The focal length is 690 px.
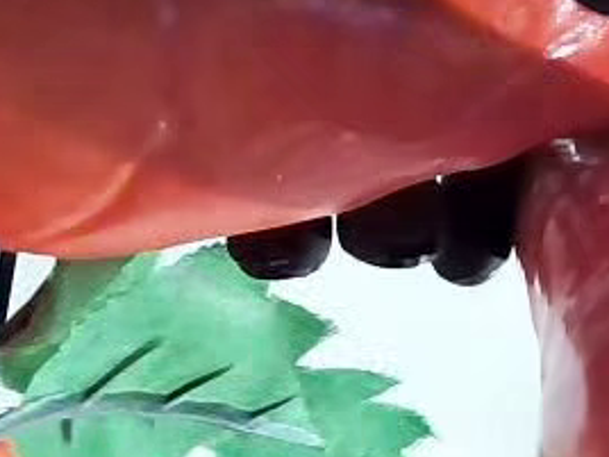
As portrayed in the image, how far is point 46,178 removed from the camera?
0.081 meters

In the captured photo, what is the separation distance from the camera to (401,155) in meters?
0.086

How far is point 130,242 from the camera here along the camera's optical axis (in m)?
0.088

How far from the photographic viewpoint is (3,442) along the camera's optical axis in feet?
0.363

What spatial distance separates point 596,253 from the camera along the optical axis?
76mm

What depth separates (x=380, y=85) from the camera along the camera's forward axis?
0.079 meters

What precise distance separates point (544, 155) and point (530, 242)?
0.013 metres

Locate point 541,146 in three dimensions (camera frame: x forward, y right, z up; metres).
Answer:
(0.094, 0.034, 0.012)

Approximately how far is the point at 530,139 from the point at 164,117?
1.81 inches

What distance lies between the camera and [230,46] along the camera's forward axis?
0.250 feet

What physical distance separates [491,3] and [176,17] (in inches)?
1.38

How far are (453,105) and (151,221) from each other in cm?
3.9

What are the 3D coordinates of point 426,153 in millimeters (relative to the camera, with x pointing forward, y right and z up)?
(87, 16, 10)

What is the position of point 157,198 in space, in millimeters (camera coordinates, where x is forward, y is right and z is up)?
(84, -17, 4)

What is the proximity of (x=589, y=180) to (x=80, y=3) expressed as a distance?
0.063m

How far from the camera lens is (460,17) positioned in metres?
0.075

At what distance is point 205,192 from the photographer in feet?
0.275
